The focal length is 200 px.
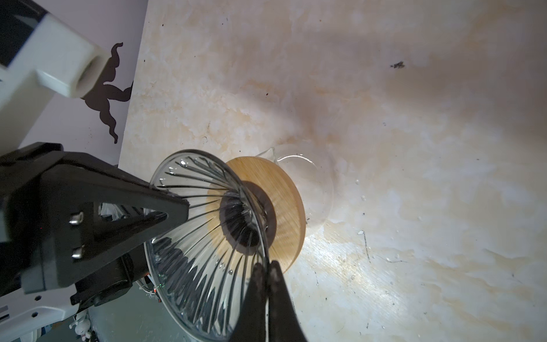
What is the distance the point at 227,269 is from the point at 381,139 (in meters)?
0.201

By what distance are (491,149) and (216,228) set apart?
25.4cm

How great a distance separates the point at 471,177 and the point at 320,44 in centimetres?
21.0

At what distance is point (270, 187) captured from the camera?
155 millimetres

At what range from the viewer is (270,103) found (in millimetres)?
286

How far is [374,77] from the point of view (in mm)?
222

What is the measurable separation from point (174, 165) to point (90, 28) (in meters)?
0.532

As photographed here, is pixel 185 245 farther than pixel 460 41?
No

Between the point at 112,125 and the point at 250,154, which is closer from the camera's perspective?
the point at 250,154

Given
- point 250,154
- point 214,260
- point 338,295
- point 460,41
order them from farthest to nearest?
point 250,154, point 338,295, point 460,41, point 214,260

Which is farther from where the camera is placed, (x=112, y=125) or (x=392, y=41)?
(x=112, y=125)

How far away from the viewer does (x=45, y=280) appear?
10.6 cm

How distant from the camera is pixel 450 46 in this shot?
0.189 m

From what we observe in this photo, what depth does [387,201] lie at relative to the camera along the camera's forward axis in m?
0.225

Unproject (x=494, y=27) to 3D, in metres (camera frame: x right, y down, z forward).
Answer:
(0.197, -0.120, 0.175)

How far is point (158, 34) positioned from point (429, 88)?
502mm

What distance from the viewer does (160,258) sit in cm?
15.1

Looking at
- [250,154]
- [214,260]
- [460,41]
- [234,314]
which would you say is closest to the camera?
[234,314]

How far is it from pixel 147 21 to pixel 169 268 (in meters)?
0.519

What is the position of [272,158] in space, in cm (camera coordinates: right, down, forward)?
(-0.2, -1.8, 29.1)

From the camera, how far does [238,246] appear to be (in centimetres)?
15.9

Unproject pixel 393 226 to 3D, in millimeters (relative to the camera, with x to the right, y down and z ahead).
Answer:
(133, 57, 225)

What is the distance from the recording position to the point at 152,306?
46.7 cm
